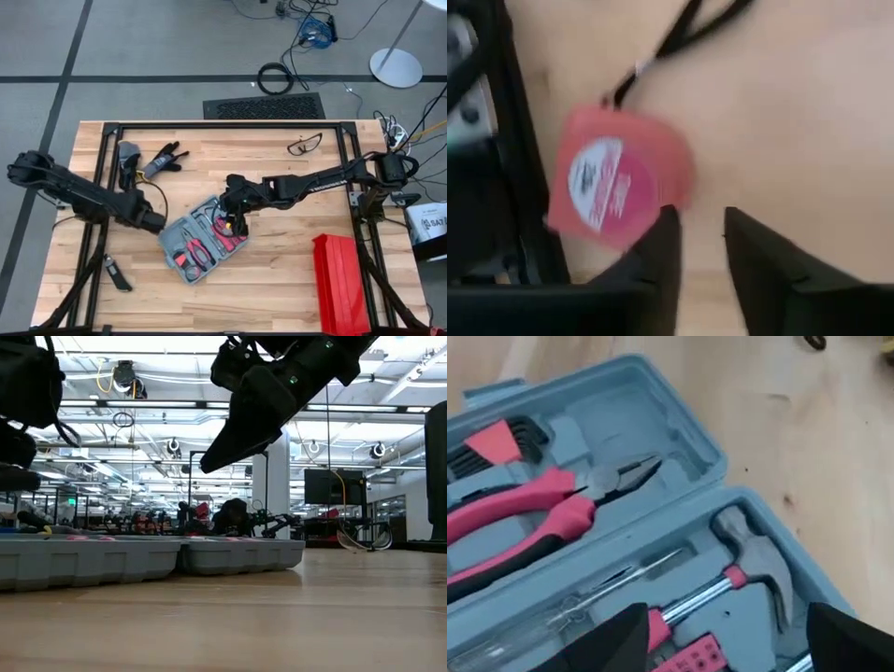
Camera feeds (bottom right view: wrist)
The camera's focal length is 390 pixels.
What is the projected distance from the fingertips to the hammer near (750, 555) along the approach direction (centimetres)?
About 9.9 centimetres

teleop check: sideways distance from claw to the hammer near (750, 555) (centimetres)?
Right 2.1 centimetres

